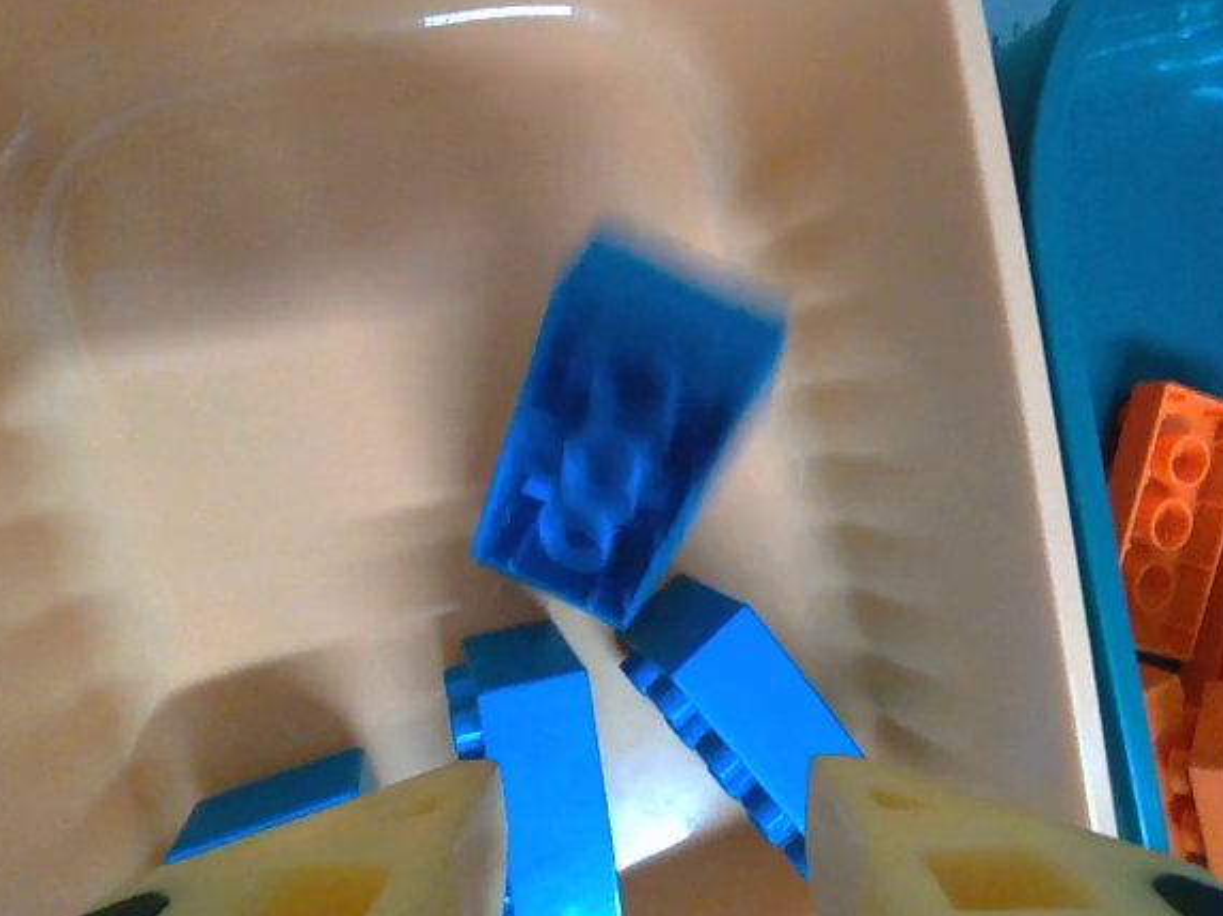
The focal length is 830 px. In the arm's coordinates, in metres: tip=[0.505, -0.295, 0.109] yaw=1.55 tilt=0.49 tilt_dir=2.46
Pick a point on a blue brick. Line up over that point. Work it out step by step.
Blue brick: pixel (630, 453)
Where the gripper would land: (564, 675)
Gap right in the picture ≈ 0.009 m
Gap up in the picture ≈ 0.038 m
Picture right, in the arm's axes = (cos(yaw), sin(yaw)) = (cos(1.55), sin(1.55)) = (0.021, 1.000)
Picture up, in the arm's axes = (-sin(yaw), cos(yaw)) = (-1.000, 0.021)
Move = gap right × picture right + gap up × picture up = 0.009 × (0.021, 1.000) + 0.038 × (-1.000, 0.021) = (-0.038, 0.010) m
Target = tip + move = (0.505, -0.295) + (-0.038, 0.010) = (0.467, -0.285) m
Distance to move = √((-0.038)² + 0.010²) = 0.039 m
Already lined up (within 0.02 m)? 0.039 ≥ 0.02, so no
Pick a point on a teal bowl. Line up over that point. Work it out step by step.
Teal bowl: pixel (1189, 191)
Where the gripper would land: (564, 675)
Gap right in the picture ≈ 0.167 m
Gap up in the picture ≈ 0.099 m
Picture right, in the arm's axes = (cos(yaw), sin(yaw)) = (cos(1.55), sin(1.55)) = (0.021, 1.000)
Picture up, in the arm's axes = (-sin(yaw), cos(yaw)) = (-1.000, 0.021)
Move = gap right × picture right + gap up × picture up = 0.167 × (0.021, 1.000) + 0.099 × (-1.000, 0.021) = (-0.095, 0.169) m
Target = tip + move = (0.505, -0.295) + (-0.095, 0.169) = (0.410, -0.126) m
Distance to move = √((-0.095)² + 0.169²) = 0.194 m
Already lined up (within 0.02 m)? 0.194 ≥ 0.02, so no
